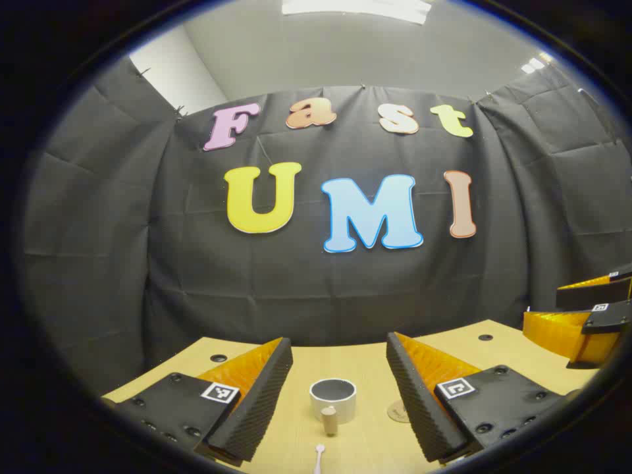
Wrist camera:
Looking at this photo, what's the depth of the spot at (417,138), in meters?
Maybe 0.760 meters.

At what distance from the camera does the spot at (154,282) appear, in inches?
The spot at (154,282) sits about 30.6 inches away.

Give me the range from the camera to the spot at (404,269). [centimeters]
72.1 centimeters.

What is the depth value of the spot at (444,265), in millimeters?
The spot at (444,265) sits about 707 millimeters away.

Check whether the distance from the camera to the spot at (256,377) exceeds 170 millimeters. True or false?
false

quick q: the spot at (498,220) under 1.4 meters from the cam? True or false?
true

